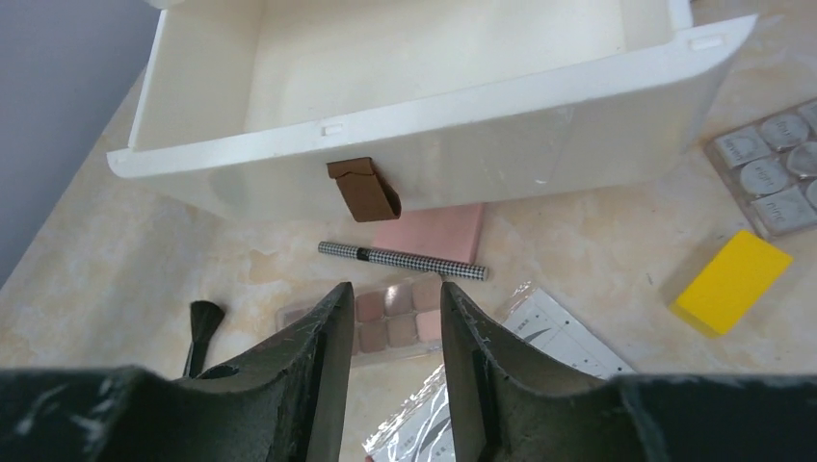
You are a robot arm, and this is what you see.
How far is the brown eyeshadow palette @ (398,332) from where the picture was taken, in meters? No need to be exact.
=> Approximately 0.28 meters.
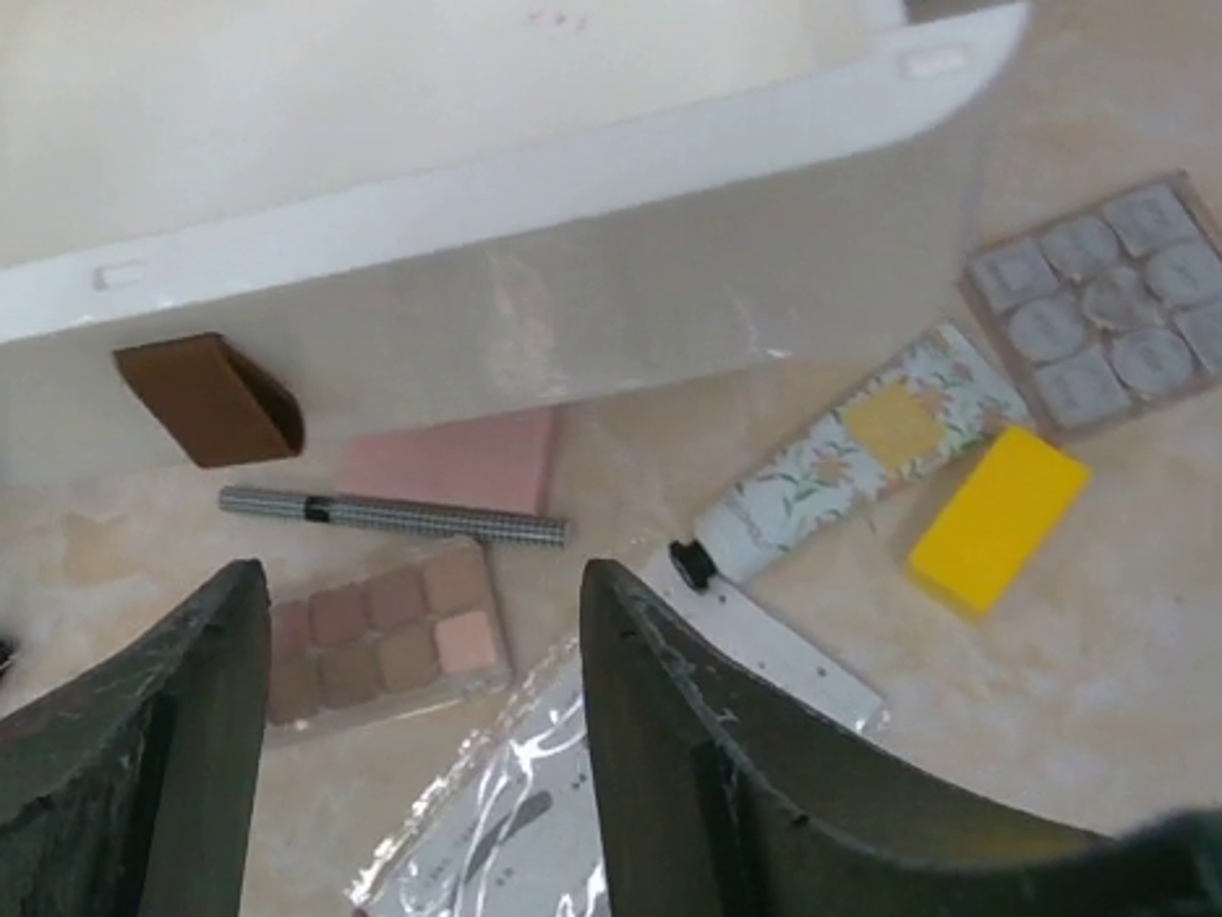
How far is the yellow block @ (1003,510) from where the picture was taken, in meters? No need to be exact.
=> Approximately 0.31 meters.
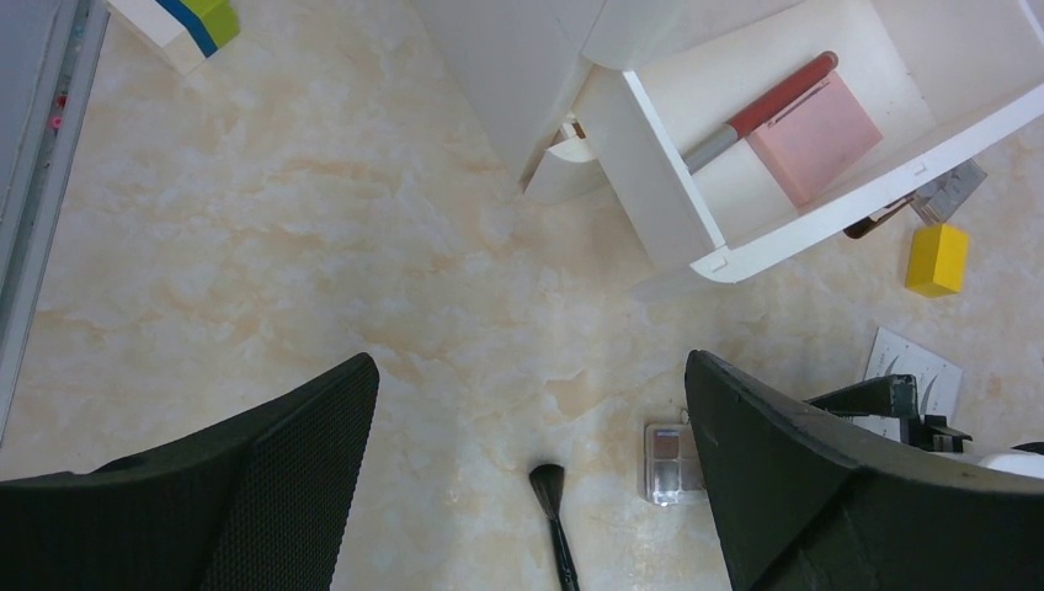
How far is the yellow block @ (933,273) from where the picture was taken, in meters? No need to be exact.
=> Approximately 0.40 meters.
